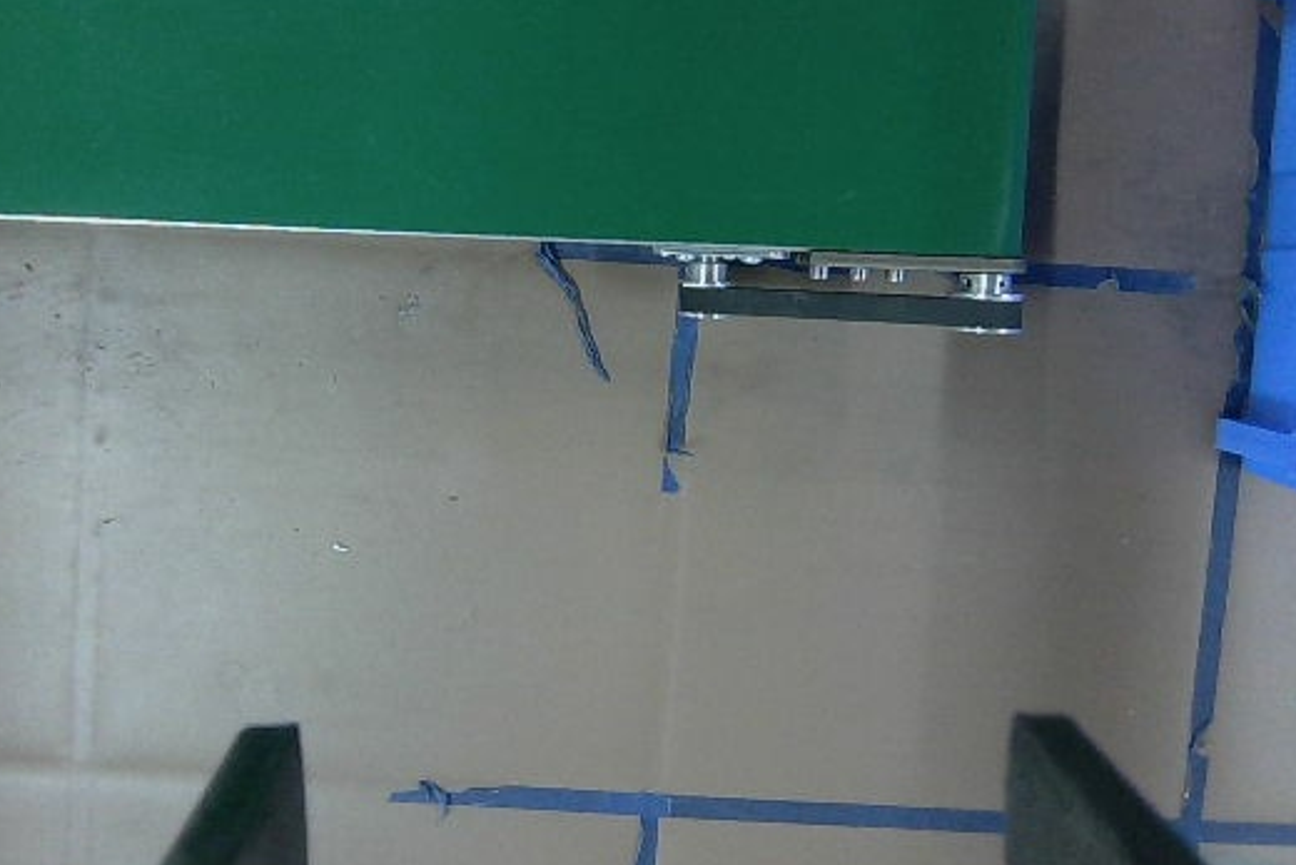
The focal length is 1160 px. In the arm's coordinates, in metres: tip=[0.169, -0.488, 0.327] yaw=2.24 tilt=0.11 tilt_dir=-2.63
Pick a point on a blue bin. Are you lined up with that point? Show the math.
Blue bin: pixel (1292, 434)
Going straight down, the gripper lands at: (582, 463)
Error right in the picture ≈ 0.271 m
Error up in the picture ≈ 0.011 m
Picture right, in the arm's axes = (cos(yaw), sin(yaw)) = (cos(2.24), sin(2.24)) = (-0.620, 0.784)
Picture up, in the arm's axes = (-sin(yaw), cos(yaw)) = (-0.784, -0.620)
Move = error right * picture right + error up * picture up = 0.271 * (-0.620, 0.784) + 0.011 * (-0.784, -0.620) = (-0.177, 0.206) m
New position = tip + move = (0.169, -0.488) + (-0.177, 0.206) = (-0.008, -0.282) m
Length of the move = sqrt((-0.177)^2 + 0.206^2) = 0.272 m
Lined up (within 0.02 m)? 0.272 >= 0.02, so no
